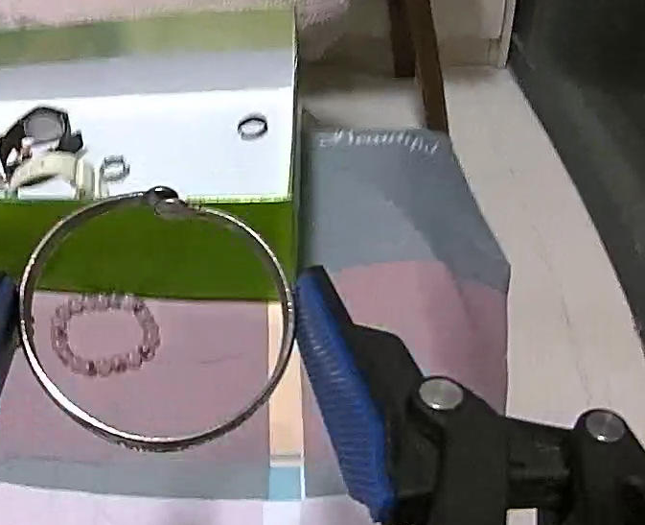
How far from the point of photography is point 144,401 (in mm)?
270

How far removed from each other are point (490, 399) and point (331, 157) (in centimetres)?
18.5

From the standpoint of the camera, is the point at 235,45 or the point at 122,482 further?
the point at 235,45

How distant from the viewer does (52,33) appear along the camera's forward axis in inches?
15.39

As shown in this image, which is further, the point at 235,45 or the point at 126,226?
the point at 235,45

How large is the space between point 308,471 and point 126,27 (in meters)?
0.332

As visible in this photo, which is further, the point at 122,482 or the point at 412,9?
the point at 412,9

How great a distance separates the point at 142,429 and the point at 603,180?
0.925 metres

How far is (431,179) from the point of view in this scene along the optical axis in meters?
0.382

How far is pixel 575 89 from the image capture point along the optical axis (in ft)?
3.367

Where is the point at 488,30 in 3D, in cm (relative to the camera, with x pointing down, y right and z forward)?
(-48.5, 39.2, 121.5)

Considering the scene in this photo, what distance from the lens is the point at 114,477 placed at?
24.3cm

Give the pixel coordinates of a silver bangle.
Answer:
(159,442)

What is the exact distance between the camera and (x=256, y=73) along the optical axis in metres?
0.426

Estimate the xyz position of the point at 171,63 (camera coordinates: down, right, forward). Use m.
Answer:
(-0.149, -0.112, 0.417)

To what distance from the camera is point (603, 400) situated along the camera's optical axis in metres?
0.746

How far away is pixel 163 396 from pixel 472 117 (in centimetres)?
102.4

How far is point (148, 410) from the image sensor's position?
0.877 feet
